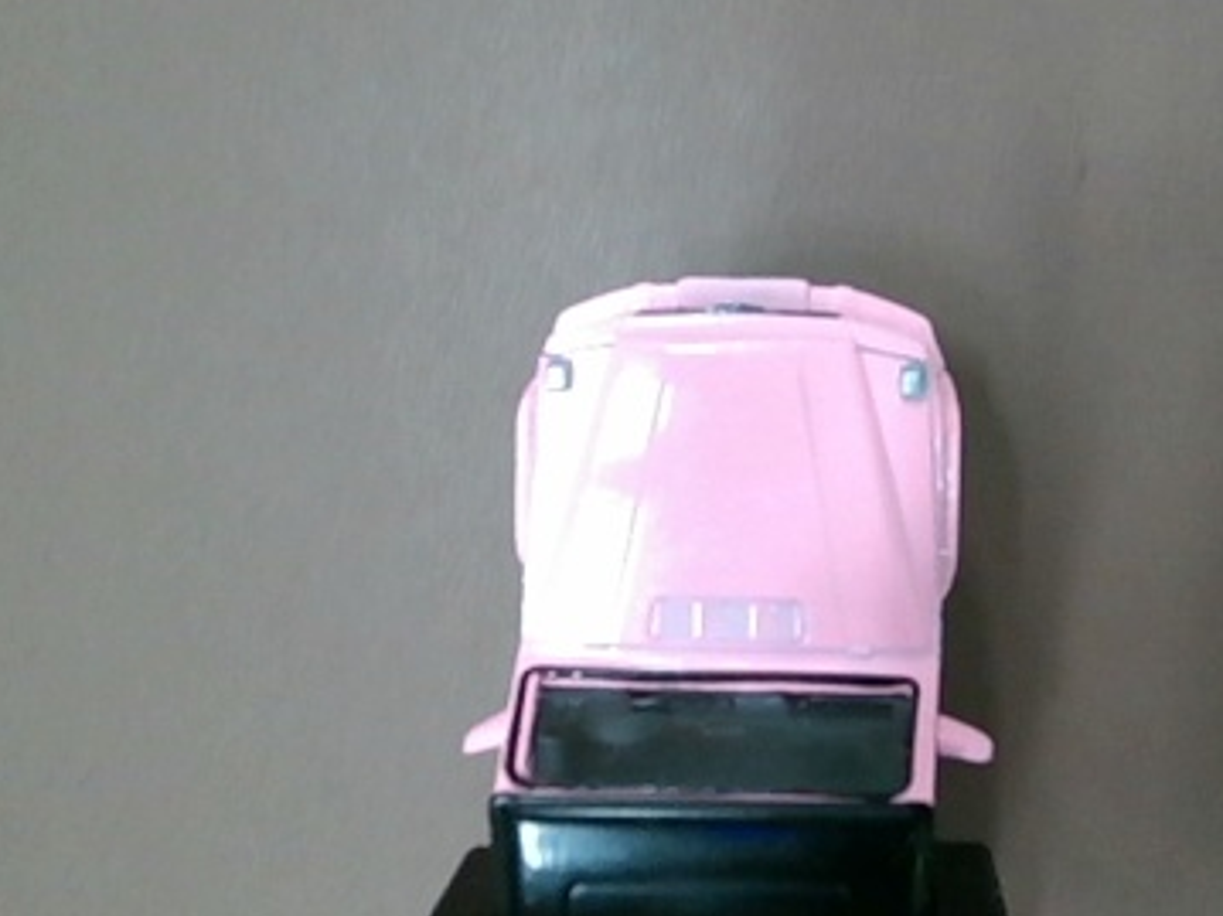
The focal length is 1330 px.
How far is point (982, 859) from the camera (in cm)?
15.3
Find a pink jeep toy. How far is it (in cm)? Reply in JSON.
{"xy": [734, 440], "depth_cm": 14.3}
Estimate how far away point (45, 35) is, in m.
0.196
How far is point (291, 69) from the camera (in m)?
0.193
